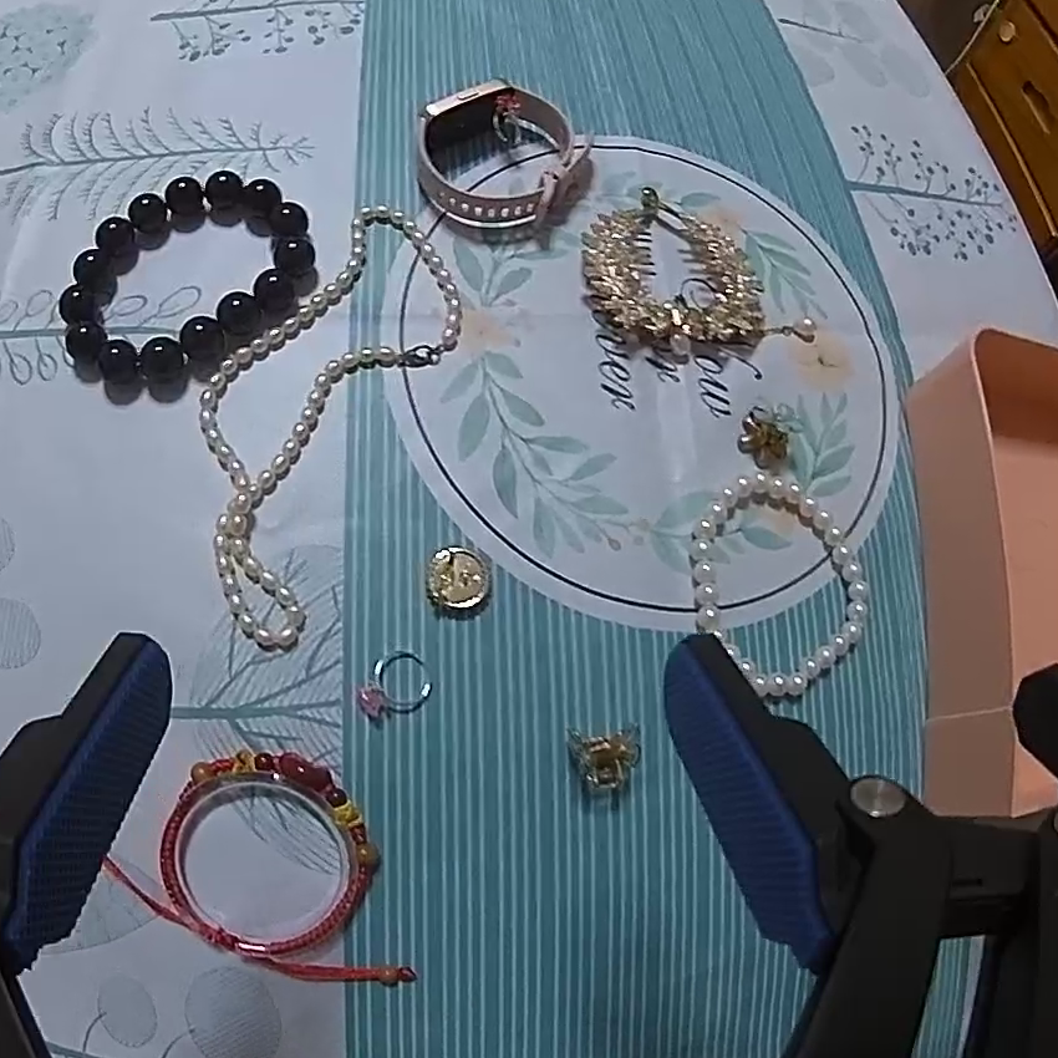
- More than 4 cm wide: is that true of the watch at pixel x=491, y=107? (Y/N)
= Y.
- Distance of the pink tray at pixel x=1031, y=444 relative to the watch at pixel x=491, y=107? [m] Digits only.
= 0.284
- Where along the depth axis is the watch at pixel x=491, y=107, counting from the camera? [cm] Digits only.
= 29.2
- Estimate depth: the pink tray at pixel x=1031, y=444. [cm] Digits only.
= 26.5
